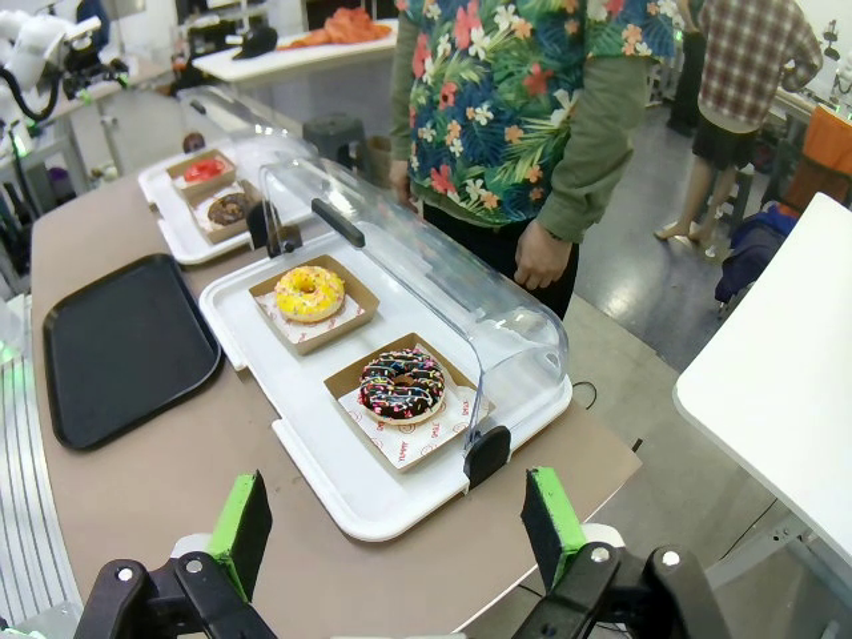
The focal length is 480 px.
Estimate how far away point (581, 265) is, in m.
2.096
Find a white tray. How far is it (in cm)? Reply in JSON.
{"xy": [374, 499], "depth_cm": 45.2}
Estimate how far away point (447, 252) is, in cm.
47.1
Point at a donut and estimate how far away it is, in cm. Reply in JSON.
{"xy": [401, 392], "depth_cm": 50.7}
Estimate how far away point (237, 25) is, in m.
3.979
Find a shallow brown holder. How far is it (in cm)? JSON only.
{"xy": [362, 296], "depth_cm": 63.3}
